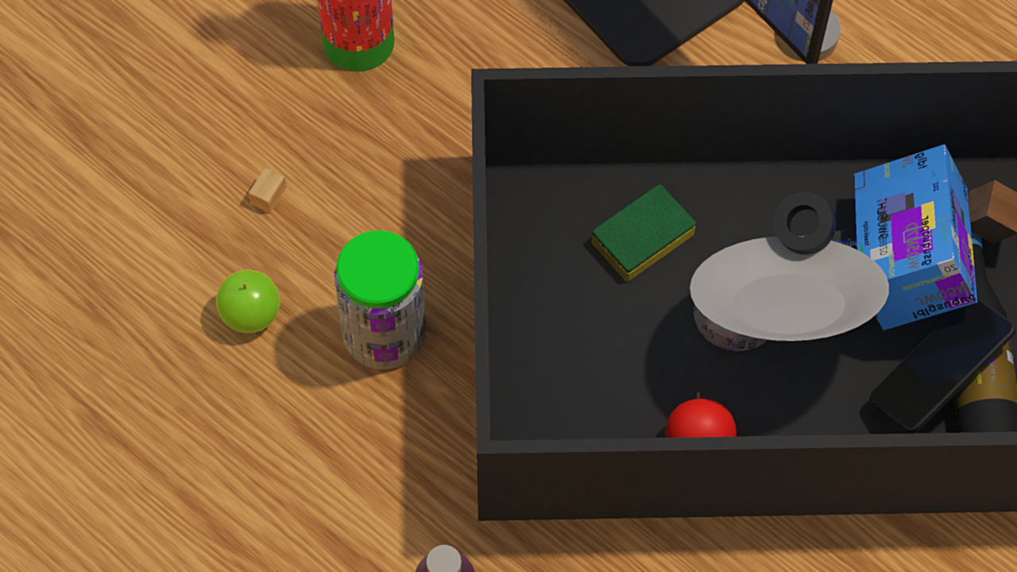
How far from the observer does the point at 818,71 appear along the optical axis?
2129 millimetres

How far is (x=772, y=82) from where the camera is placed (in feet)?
7.01

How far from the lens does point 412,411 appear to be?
2.15 metres

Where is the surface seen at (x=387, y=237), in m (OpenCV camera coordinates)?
(-0.114, -0.045, 2.068)

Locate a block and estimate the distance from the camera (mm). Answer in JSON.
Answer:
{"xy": [267, 190], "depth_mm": 2233}

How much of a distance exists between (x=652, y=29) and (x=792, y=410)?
453 millimetres

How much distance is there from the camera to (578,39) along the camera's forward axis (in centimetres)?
234.4

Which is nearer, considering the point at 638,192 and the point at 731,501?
the point at 731,501

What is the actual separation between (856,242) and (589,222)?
0.27 m

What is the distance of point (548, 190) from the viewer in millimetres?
2259

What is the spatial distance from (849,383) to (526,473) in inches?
14.52

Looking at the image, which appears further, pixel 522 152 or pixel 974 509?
pixel 522 152

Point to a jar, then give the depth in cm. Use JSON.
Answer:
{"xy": [380, 299], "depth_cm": 203.9}

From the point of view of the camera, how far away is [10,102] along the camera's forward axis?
90.77 inches

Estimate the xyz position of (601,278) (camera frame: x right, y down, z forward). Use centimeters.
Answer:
(9.4, -0.8, 221.4)

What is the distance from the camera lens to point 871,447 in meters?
1.96

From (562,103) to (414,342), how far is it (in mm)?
276

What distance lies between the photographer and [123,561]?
6.830 ft
